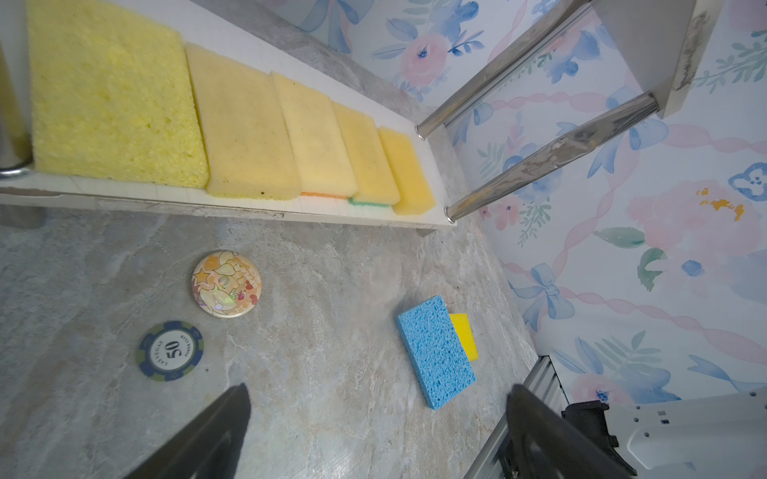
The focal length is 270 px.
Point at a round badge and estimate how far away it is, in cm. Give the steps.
Position in the image: (225, 276)
Opposite edges: (226, 251), (226, 317)
Size in the image = 317 - 251 = 66 px
Real size ≈ 5.6 cm
Distance from the camera = focal length * real size / size in the image = 270 * 5.6 / 66 = 22.9 cm
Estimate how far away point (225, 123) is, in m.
0.20
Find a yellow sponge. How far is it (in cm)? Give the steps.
Position in the image: (416, 198)
Opposite edges: (401, 133), (415, 214)
Size in the image = sqrt((415 - 401)^2 + (214 - 133)^2) = 82 px
Real size ≈ 11.4 cm
Distance from the camera = focal length * real size / size in the image = 270 * 11.4 / 82 = 37.5 cm
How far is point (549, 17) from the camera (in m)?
0.35
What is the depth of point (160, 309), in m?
0.21
